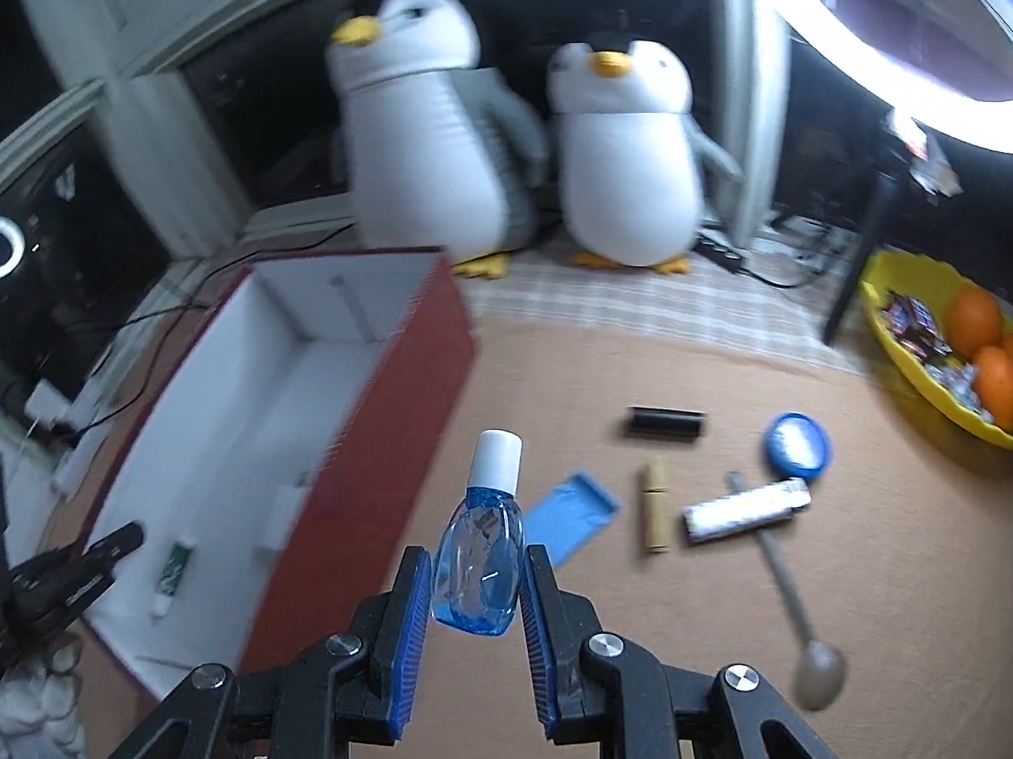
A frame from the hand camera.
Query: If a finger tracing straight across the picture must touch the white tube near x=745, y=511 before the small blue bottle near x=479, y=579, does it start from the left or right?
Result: right
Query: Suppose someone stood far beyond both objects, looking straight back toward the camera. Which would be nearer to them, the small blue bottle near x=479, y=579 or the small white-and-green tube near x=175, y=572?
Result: the small white-and-green tube
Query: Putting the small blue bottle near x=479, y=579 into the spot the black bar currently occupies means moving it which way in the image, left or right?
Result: right
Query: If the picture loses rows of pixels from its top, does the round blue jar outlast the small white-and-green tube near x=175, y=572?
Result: no
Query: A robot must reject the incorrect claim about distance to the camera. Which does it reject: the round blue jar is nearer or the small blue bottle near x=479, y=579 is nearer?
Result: the round blue jar is nearer
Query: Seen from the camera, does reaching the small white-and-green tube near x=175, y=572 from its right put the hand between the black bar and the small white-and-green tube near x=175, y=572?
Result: yes
